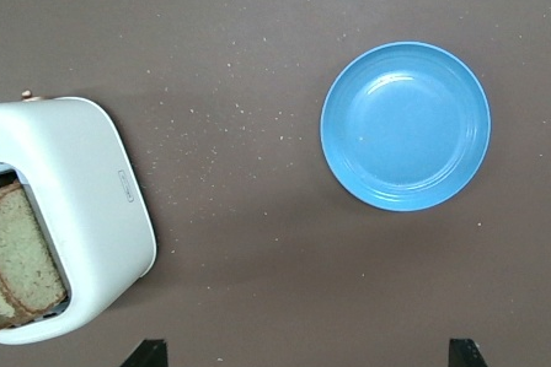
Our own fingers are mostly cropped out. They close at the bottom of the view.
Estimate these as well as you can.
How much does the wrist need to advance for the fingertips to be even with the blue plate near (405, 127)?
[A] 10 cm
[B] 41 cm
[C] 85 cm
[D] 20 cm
B
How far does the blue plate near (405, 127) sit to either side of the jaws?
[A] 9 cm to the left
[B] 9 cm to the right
B
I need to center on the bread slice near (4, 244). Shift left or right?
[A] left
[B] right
A
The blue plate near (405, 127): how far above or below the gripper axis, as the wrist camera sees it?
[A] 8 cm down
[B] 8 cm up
B
